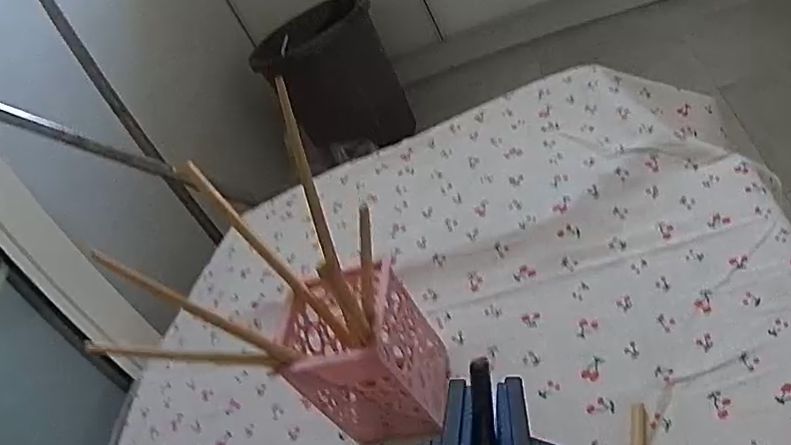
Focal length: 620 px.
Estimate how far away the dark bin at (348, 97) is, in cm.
117.0
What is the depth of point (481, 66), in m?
1.338
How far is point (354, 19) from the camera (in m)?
1.036
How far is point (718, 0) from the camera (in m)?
1.198
